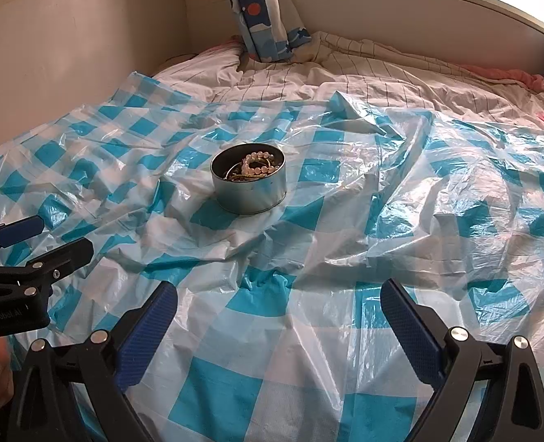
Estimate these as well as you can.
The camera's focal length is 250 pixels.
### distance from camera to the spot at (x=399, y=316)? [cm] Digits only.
8.9

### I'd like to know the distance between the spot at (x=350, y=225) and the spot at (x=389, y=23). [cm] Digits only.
102.3

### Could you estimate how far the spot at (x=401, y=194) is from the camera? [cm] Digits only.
27.5

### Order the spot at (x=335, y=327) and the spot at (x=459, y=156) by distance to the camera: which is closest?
spot at (x=335, y=327)

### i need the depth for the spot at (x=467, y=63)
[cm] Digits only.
66.5

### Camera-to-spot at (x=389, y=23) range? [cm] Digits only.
71.5

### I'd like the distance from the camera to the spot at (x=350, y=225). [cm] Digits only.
25.0

